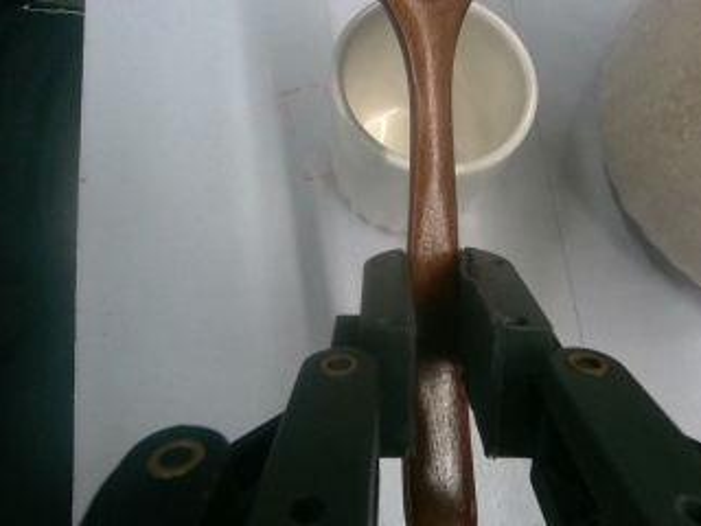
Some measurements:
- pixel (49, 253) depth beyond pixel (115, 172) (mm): 94
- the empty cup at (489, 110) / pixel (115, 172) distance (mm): 152
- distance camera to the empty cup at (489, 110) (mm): 159
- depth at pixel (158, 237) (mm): 199
